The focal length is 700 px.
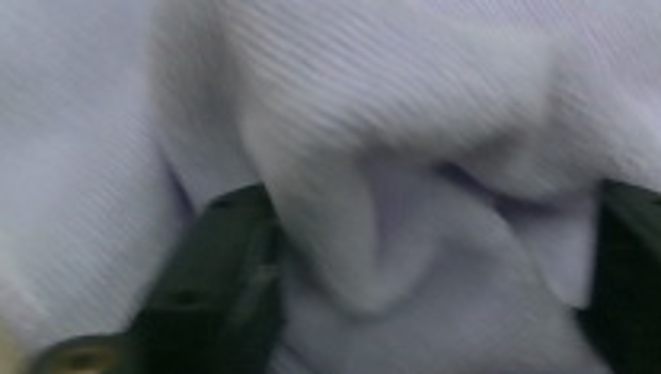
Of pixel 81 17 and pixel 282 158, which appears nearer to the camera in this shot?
pixel 282 158

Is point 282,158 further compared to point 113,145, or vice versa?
point 113,145

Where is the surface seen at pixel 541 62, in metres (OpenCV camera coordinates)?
(0.027, -0.016, 0.089)

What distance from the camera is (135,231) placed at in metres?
0.12

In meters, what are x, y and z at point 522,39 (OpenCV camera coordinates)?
(0.025, -0.019, 0.090)

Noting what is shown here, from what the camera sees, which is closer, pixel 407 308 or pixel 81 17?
pixel 407 308

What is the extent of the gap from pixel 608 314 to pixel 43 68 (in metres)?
0.12

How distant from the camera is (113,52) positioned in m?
0.16

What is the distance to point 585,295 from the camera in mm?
96

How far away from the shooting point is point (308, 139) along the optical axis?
8.4 cm

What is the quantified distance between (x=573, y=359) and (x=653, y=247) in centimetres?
2.3

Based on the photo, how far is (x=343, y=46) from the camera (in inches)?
3.33

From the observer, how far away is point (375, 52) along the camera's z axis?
0.08 metres

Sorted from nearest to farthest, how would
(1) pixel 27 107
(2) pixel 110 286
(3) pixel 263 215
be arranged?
(3) pixel 263 215, (2) pixel 110 286, (1) pixel 27 107

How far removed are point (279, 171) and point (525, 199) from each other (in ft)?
0.12

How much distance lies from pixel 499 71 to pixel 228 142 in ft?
0.14

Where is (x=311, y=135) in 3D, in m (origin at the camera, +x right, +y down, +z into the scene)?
(-0.002, -0.006, 0.083)

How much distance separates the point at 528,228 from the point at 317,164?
0.04 m

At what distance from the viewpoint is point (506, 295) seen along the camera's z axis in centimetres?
9.4

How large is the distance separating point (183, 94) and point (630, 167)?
6.5cm

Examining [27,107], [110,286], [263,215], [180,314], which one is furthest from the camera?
[27,107]

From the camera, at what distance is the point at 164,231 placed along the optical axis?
12.4 centimetres

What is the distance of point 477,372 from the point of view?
94 mm
